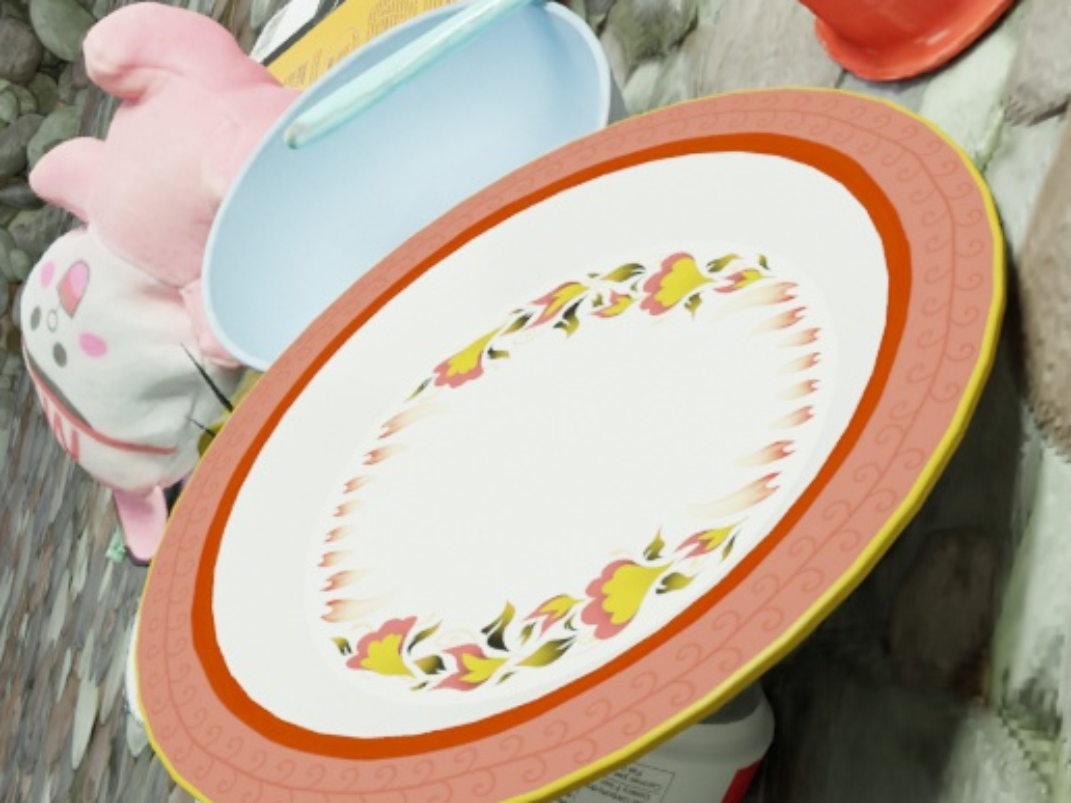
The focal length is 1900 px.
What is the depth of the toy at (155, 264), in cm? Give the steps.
Edges: (184, 8), (127, 551)
Real size ≈ 22.2 cm
Size in pixels = √((184 - 127)² + (551 - 8)²) = 546 px
Depth = focal length · real size / size in pixels = 1900 · 22.2 / 546 = 77.3 cm
